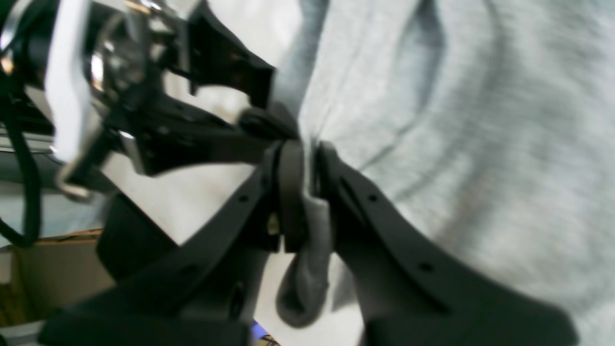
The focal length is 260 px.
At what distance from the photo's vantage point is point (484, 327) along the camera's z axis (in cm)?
4.0

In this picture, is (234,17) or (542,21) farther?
(234,17)

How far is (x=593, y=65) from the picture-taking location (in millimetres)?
133

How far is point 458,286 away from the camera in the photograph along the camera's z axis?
51mm

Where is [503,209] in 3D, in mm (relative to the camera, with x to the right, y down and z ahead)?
(101, 19, 135)

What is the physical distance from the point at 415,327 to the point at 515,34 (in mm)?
179

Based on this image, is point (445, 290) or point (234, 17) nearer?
point (445, 290)

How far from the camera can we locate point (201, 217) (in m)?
0.260

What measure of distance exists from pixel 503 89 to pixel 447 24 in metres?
0.050

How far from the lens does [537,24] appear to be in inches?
5.67

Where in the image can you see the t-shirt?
(457, 120)

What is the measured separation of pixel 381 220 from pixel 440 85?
119 millimetres

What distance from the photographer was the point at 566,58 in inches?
5.49

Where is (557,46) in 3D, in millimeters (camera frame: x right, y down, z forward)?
(136, -69, 141)

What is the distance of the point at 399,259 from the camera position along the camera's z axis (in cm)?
5.9

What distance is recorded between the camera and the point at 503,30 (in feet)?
0.487

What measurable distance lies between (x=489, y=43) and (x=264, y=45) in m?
0.153

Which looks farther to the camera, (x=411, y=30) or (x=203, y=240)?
(x=411, y=30)
